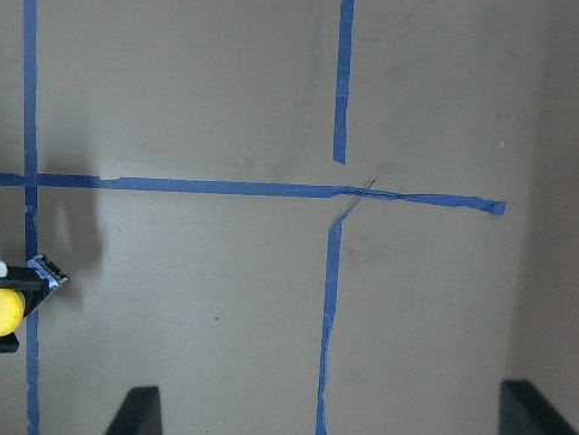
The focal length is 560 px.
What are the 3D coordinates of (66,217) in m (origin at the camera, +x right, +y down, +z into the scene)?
(-0.178, 0.000, 0.443)

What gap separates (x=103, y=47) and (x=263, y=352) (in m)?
0.275

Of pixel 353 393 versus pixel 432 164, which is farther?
pixel 353 393

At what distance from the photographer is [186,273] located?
17.87 inches

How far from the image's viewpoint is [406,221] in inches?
17.72

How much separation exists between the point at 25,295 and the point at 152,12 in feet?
0.747

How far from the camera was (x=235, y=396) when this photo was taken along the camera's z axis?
1.552 feet

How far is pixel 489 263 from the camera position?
45.8 cm

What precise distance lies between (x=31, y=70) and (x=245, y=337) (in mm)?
271

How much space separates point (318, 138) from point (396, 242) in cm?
10.6

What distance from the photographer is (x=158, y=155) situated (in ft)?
1.432

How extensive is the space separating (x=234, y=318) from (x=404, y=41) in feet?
0.850

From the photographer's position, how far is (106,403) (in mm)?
472

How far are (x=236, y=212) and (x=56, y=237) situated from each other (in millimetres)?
146

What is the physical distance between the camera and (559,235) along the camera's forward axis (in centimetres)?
45.5

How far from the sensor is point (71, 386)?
469mm

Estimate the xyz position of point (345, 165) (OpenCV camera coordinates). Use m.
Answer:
(0.045, -0.041, 0.441)

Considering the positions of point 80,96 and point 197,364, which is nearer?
point 80,96

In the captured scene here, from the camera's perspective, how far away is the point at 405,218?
0.450 metres

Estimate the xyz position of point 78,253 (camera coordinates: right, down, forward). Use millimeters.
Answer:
(-170, 29, 449)

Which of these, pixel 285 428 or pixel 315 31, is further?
pixel 285 428
